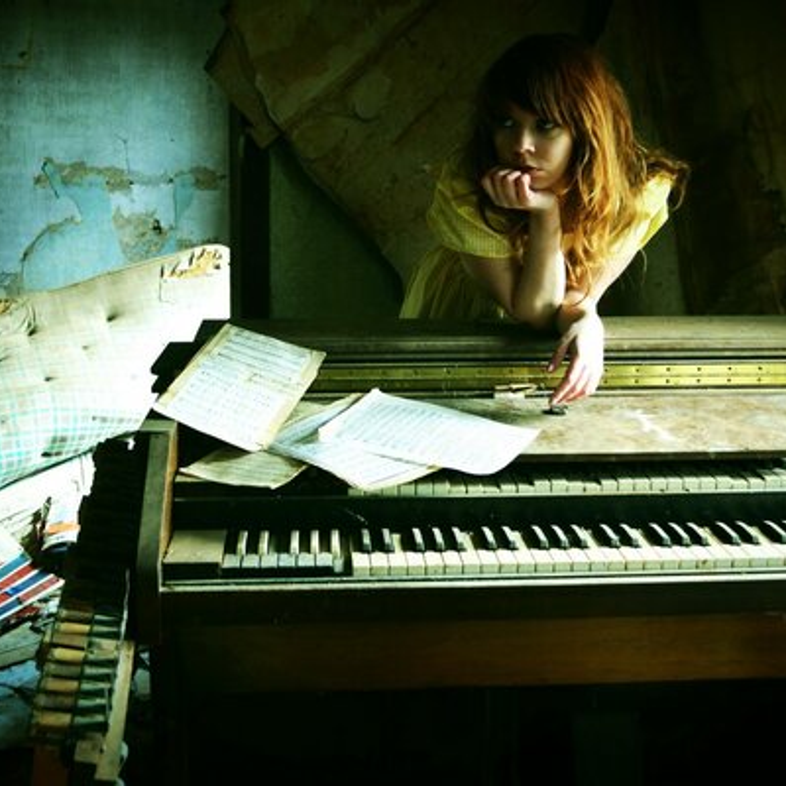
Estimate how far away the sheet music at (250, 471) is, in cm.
210.5
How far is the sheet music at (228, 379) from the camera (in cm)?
230.7
